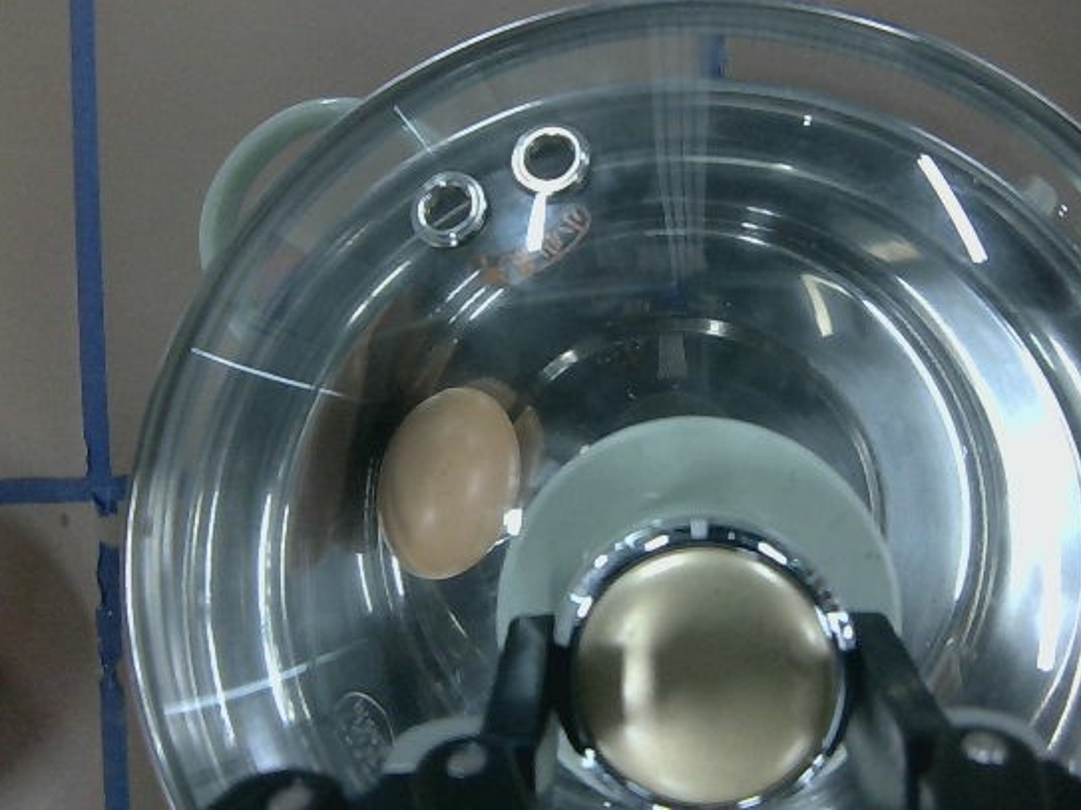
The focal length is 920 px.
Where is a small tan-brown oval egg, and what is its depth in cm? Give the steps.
Location: (452, 460)
Opposite edges: (409, 569), (486, 394)
Size in the image = √((486 − 409)² + (569 − 394)²) = 191 px
True size ≈ 5.5 cm
Depth = focal length × true size ÷ size in the image = 920 × 5.5 ÷ 191 = 26.5 cm
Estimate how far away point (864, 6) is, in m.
0.343
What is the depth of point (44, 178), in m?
0.353
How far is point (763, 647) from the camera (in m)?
0.135
